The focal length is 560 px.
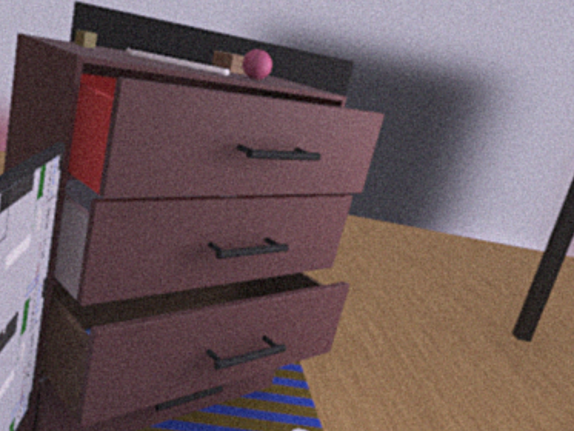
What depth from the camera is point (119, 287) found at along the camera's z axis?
2.084 ft

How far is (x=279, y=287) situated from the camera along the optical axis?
0.994 meters

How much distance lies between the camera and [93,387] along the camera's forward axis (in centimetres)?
61.0

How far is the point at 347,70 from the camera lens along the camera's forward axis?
119.7 centimetres

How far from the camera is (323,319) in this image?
885 millimetres

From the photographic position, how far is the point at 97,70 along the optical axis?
2.570 ft

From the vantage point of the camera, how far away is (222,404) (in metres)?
0.959

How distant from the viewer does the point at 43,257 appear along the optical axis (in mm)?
539

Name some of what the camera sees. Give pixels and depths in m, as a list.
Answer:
- phone [177,62]: 0.753 m
